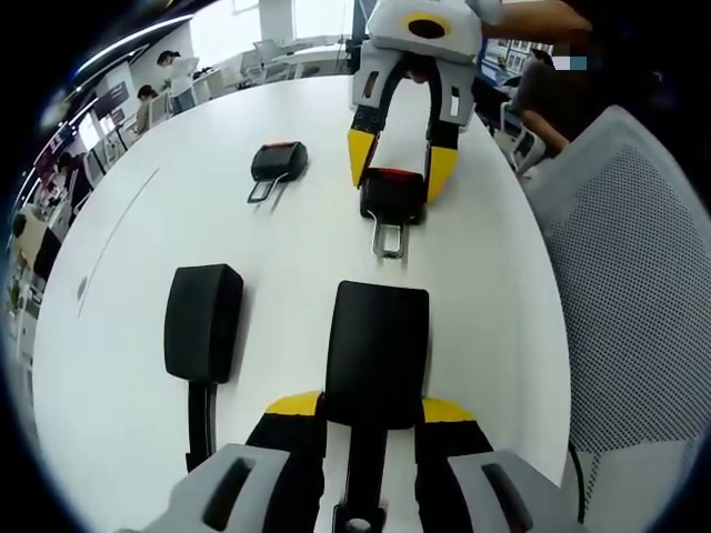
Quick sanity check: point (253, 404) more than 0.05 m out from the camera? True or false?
True.
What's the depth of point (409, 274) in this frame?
Around 0.159 m.
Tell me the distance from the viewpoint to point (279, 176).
Depth: 0.195 m.
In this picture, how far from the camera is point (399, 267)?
It's roughly 0.161 m from the lens.
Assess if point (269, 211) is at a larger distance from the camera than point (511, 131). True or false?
False.
